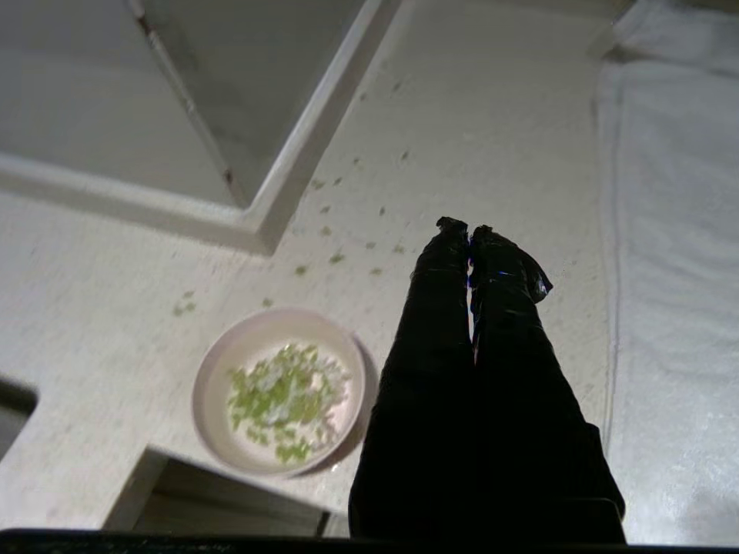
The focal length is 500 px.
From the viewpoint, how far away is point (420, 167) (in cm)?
48.7

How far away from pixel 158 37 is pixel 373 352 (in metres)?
0.26

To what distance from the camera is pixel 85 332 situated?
443 millimetres

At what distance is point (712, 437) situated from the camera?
1.097 feet

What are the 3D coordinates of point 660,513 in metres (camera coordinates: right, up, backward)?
(0.195, -0.159, -0.318)

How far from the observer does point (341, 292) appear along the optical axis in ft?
1.42

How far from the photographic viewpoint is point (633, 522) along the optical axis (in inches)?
12.60

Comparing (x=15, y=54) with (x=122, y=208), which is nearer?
(x=15, y=54)

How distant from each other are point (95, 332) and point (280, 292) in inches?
6.14

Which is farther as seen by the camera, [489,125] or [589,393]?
[489,125]

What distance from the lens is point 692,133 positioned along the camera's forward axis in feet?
1.50

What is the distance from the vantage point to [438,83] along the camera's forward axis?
1.763ft

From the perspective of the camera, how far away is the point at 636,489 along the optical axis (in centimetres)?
32.8

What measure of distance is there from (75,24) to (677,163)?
475 millimetres

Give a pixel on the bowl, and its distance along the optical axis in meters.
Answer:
(279, 392), 0.397 meters

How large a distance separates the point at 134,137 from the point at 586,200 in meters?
0.37

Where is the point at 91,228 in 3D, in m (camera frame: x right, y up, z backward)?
(-0.255, 0.045, -0.493)

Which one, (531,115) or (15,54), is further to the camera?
(531,115)
